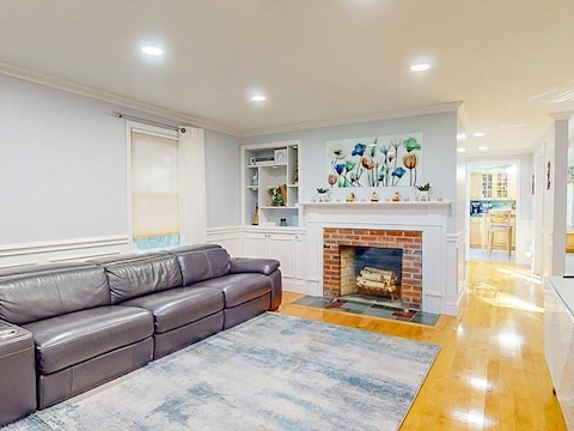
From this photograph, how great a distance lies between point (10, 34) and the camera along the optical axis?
2.43m

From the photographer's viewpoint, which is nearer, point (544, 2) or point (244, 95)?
point (544, 2)

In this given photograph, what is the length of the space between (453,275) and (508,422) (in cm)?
216

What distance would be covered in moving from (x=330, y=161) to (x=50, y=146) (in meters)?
3.22

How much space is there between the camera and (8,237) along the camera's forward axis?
10.1 ft

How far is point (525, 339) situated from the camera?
3.42 metres

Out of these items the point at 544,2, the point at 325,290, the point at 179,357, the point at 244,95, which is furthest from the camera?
the point at 325,290

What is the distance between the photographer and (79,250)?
3.56m

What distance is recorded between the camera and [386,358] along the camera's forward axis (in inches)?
117

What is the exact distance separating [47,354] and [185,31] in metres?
2.23

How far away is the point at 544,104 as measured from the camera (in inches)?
156

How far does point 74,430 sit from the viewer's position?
6.73 ft

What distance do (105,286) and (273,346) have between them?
1.56 metres

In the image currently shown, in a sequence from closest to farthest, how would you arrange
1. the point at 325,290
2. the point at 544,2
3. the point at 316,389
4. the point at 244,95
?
the point at 544,2, the point at 316,389, the point at 244,95, the point at 325,290

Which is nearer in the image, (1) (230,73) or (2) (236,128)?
(1) (230,73)

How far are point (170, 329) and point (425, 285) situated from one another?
9.63 ft

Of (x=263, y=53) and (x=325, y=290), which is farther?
(x=325, y=290)

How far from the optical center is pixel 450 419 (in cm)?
216

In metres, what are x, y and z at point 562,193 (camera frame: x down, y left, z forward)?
(-0.29, -3.64, 4.70)

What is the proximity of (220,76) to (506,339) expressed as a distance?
3634 mm

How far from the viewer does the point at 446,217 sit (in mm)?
4143

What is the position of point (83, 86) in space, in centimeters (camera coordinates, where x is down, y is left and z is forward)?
(-124, 196, 349)

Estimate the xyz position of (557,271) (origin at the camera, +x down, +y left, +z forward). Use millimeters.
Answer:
(739, -3599, 4731)
